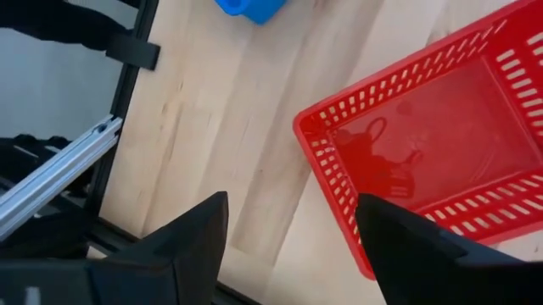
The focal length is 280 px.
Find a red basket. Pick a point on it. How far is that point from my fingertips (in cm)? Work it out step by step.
Where the fingertips would meet: at (297, 202), depth ~ 10.9 cm
Red basket: at (422, 138), depth ~ 20.8 cm
Forward = object depth - fingertip depth = 20.8 - 10.9 = 9.9 cm
Right of the fingertips ~ 10.5 cm
Down from the fingertips ~ -3.1 cm
Total distance = sqrt(forward**2 + right**2 + down**2) = sqrt(9.9**2 + 10.5**2 + (-3.1)**2) = 14.8 cm
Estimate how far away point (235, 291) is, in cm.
25.5
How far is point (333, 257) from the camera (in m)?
0.23
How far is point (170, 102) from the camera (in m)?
0.27
